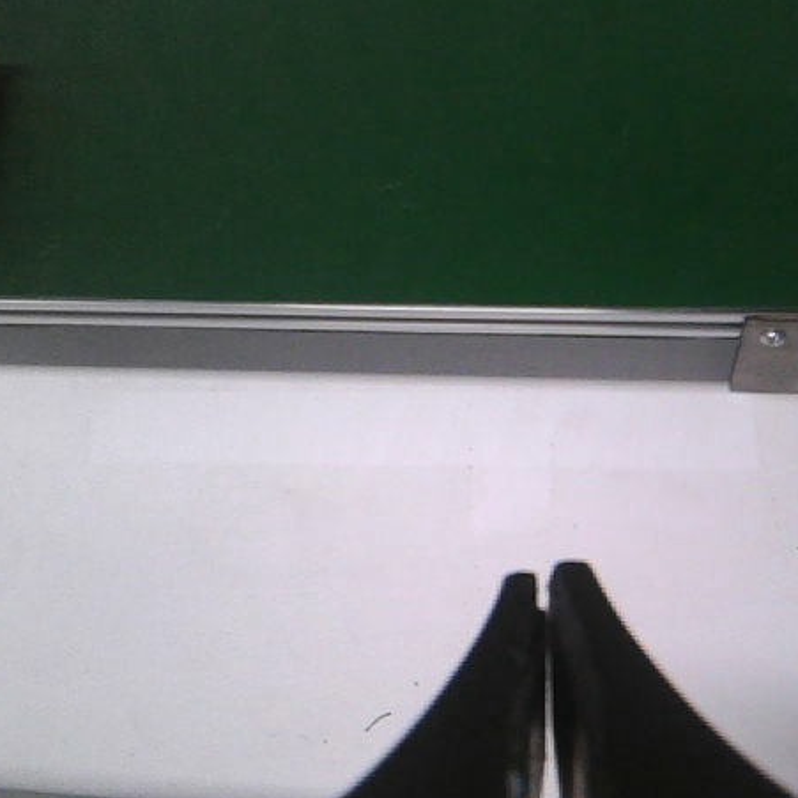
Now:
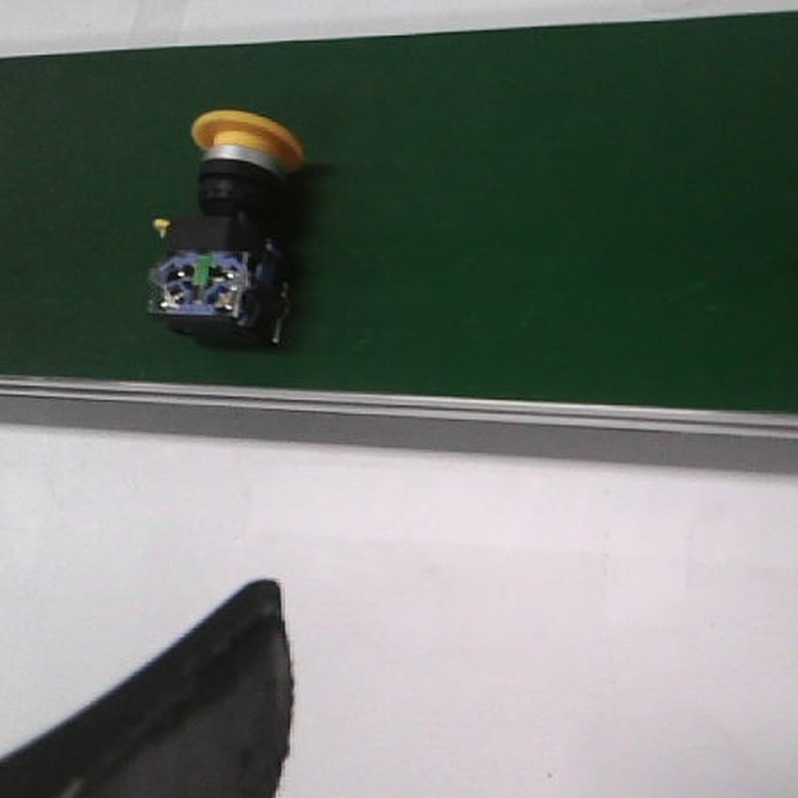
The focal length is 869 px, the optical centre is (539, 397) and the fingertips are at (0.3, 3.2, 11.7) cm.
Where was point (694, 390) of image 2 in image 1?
[548, 287]
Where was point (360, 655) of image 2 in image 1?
[215, 582]
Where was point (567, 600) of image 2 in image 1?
[431, 513]
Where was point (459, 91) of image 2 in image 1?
out of view
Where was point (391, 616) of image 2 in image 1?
[248, 541]
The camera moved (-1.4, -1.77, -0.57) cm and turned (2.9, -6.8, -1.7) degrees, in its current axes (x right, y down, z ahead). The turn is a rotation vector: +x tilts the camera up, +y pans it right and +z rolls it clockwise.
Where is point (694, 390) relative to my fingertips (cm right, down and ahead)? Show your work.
Same point in image 1: (548, 287)
Lens distortion: small
Without the rotation = (548, 287) rotated by (-2.9, 6.8, 1.7) degrees = (654, 333)
Disparity in y = 333 - 390 = -57 px
Pixels from centre = 333 - 397 = -64 px
Depth = (focal length × move down - pixels from centre × move ahead) / disparity = (869 × (-1.77) - (-64) × (-0.57)) / (-57) = (-1538.13 - 36.48) / (-57) = -1574.61 / (-57) = 27.6 cm
Right of the camera = (x - centre x) × depth / focal length = (694 - 539) × 27.6 / 869 = 4.9 cm
Down from the camera = (y - centre y) × depth / focal length = (390 - 397) × 27.6 / 869 = -0.2 cm
From the fingertips = (right, down, depth) - fingertips = (4.9, -0.2, 27.6) - (0.3, 3.2, 11.7) = (4.6, -3.4, 15.9) cm
Between the fingers? no
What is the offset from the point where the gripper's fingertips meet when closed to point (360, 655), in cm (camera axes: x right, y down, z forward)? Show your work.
Same point in image 1: (215, 582)
Lens distortion: small
Without the rotation = (215, 582) rotated by (-2.9, 6.8, 1.7) degrees = (319, 613)
Disparity in y = 613 - 655 = -42 px
Pixels from centre = 613 - 397 = 216 px
Depth = (focal length × move down - pixels from centre × move ahead) / disparity = (869 × (-1.77) - 216 × (-0.57)) / (-42) = (-1538.13 - (-123.12)) / (-42) = -1415.01 / (-42) = 33.7 cm
Right of the camera = (x - centre x) × depth / focal length = (360 - 539) × 33.7 / 869 = -6.9 cm
Down from the camera = (y - centre y) × depth / focal length = (655 - 397) × 33.7 / 869 = 10.0 cm
From the fingertips = (right, down, depth) - fingertips = (-6.9, 10.0, 33.7) - (0.3, 3.2, 11.7) = (-7.2, 6.8, 22.0) cm
Between the fingers? no
